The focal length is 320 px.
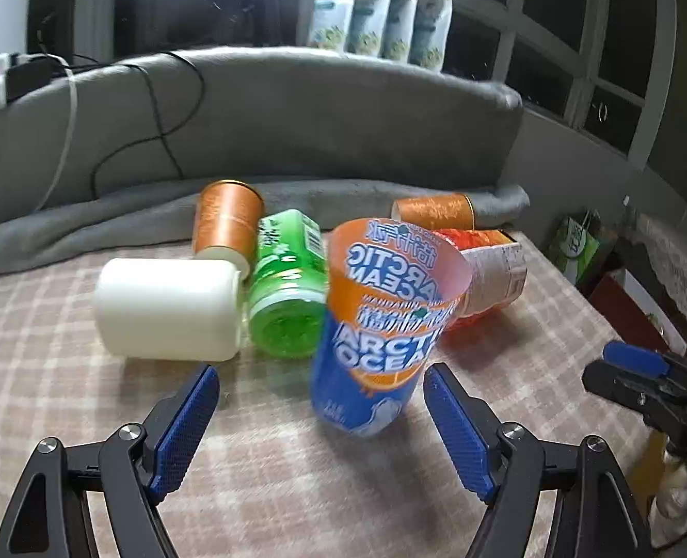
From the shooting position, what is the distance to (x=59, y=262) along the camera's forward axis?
0.25 metres

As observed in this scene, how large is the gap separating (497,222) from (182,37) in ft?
3.53

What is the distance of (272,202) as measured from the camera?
328mm

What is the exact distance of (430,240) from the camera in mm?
140

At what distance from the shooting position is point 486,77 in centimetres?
112.2

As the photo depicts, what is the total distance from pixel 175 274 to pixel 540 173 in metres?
0.61

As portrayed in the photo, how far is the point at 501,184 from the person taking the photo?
1.544ft

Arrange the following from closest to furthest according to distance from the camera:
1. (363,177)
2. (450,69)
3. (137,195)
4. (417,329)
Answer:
(417,329), (137,195), (363,177), (450,69)

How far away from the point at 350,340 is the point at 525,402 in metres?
0.19

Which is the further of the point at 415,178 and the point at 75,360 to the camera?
the point at 415,178

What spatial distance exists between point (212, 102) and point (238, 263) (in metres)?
0.18

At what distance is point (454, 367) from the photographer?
0.806ft

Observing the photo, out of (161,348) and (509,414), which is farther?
(509,414)

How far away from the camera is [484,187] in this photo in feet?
1.54

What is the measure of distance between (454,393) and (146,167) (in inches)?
14.07

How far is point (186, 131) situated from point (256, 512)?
13.60 inches

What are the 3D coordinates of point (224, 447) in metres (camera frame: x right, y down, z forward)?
(-0.073, 0.107, 0.170)

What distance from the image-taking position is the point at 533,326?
0.29m

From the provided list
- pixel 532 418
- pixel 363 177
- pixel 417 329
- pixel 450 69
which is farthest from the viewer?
pixel 450 69

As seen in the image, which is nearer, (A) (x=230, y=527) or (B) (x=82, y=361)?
(A) (x=230, y=527)

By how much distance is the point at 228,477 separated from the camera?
6.09 inches

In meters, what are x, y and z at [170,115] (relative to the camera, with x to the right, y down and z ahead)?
(-0.177, -0.172, 0.262)

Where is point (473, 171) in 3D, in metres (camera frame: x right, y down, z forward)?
(0.206, -0.167, 0.449)
